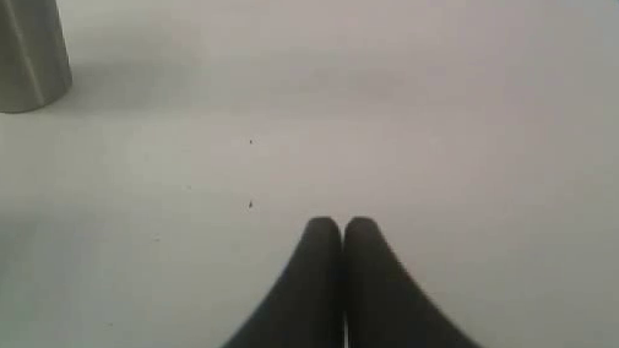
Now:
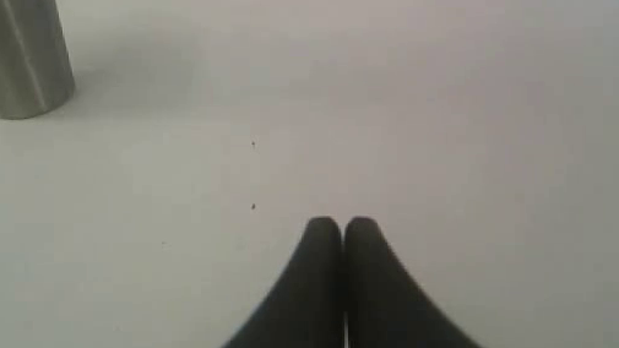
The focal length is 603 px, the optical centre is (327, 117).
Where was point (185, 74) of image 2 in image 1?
[184, 71]
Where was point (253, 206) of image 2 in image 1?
[249, 205]
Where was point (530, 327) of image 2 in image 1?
[526, 331]
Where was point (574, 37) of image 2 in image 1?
[573, 41]
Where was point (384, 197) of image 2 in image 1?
[382, 198]
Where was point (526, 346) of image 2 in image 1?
out of view
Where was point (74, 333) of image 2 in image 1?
[68, 330]
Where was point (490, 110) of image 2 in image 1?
[489, 113]
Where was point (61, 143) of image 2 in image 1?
[58, 138]
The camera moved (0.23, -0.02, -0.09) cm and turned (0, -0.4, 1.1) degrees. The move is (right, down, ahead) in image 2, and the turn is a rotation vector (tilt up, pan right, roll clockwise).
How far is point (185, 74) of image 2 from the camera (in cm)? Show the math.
Same point in image 1: (184, 71)
Lens distortion: small
Without the rotation = (184, 71) rotated by (0, 0.4, -1.1) degrees = (188, 74)
Shift in x = 188 − 185 = 3 px, too small to triangulate
Depth ≈ 48.1 cm
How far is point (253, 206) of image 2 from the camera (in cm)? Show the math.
Same point in image 1: (249, 205)
Lens distortion: small
Without the rotation = (249, 205) rotated by (0, 0.4, -1.1) degrees = (255, 206)
Shift in x = 255 − 253 = 2 px, too small to triangulate
Depth ≈ 35.9 cm
